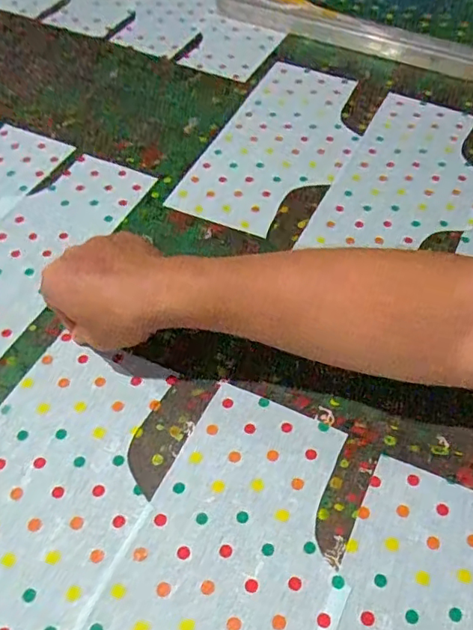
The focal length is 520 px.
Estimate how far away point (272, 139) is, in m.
0.64
